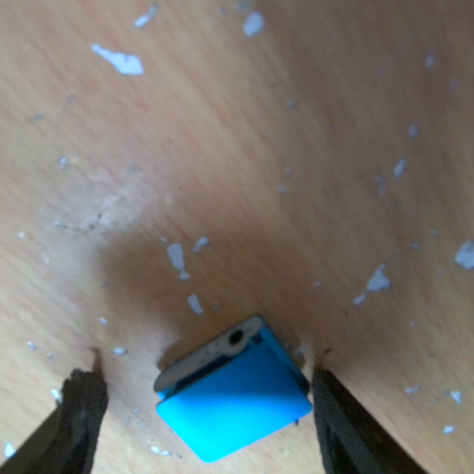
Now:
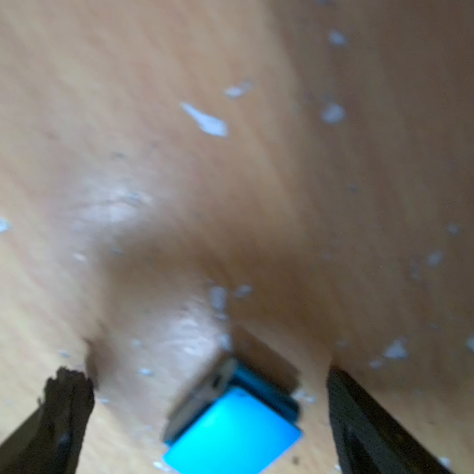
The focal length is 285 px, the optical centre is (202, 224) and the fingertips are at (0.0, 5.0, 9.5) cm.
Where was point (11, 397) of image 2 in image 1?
out of view
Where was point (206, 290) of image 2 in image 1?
[163, 252]
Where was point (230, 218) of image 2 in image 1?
[169, 164]
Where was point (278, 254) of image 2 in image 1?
[228, 196]
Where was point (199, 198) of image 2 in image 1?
[132, 149]
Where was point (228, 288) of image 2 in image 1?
[185, 244]
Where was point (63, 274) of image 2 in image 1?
[12, 259]
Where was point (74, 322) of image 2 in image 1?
[35, 310]
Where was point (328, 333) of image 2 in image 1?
[302, 275]
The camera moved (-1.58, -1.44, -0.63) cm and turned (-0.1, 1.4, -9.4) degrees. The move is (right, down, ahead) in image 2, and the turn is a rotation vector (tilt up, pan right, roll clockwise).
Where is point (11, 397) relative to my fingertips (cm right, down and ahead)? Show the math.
In image 1: out of view, so can't triangulate
Depth by eye ≈ 10.6 cm
Right of the camera ≈ -7.1 cm
Down from the camera ≈ 6.0 cm
From the fingertips = (right, down, depth) − fingertips = (-7.1, 6.0, 10.6) − (0.0, 5.0, 9.5) = (-7.1, 1.0, 1.1) cm
Is that point where the fingertips would close? no
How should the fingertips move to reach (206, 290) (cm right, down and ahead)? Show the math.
In image 1: (163, 252)
Lens distortion: small
Without the rotation = (163, 252) rotated by (0.1, -1.4, 9.4) degrees = (152, 244)
Parallax in x = 152 − 206 = -54 px
Pixels from centre = 152 − 202 = -50 px
Depth = (focal length × move right − pixels from centre × move ahead) / parallax = (285 × (-1.58) − (-50) × (-0.63)) / (-54) = (-450.3 − 31.5) / (-54) = -481.8 / (-54) = 8.9 cm
Right of the camera = (x − centre x) × depth / focal length = (206 − 202) × 8.9 / 285 = 0.1 cm
Down from the camera = (y − centre y) × depth / focal length = (290 − 224) × 8.9 / 285 = 2.1 cm
From the fingertips = (right, down, depth) − fingertips = (0.1, 2.1, 8.9) − (0.0, 5.0, 9.5) = (0.1, -2.9, -0.6) cm
Is that point where the fingertips would close? no
